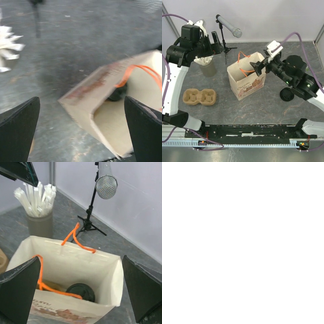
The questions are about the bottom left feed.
Q: The brown paper bag at x=88, y=266 sideways from the fingers: how far?
A: 17 mm right, roughly.
Q: If we only count the gripper's forward direction, how far is the brown paper bag at x=88, y=266 from the fingertips?
A: About 113 mm, forward only.
